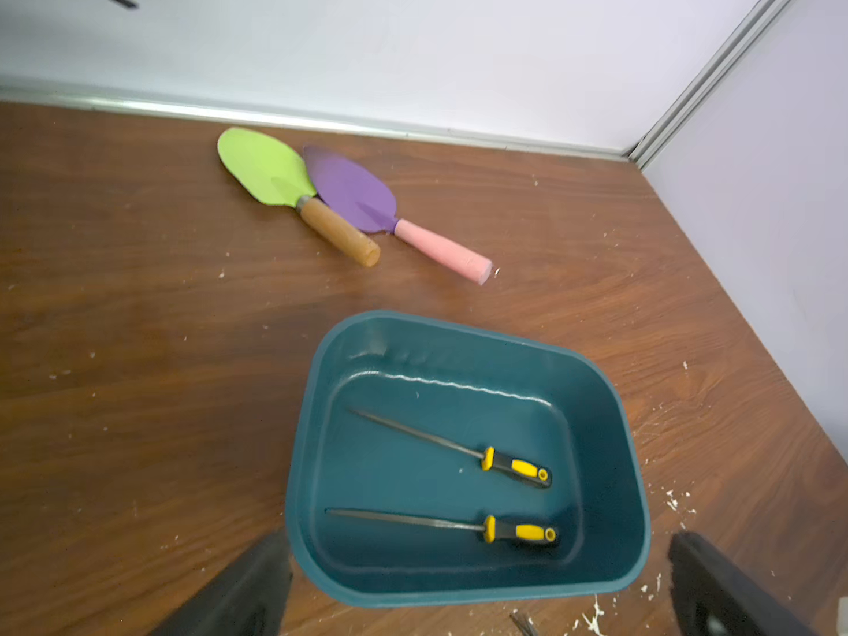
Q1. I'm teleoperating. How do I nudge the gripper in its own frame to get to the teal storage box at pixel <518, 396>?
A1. 4.0 cm right, 13.3 cm down, 22.7 cm forward

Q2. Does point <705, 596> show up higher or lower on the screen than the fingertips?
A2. lower

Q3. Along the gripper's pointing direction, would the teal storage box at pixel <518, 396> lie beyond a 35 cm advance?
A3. no

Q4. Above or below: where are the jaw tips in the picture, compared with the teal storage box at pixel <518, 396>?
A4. below

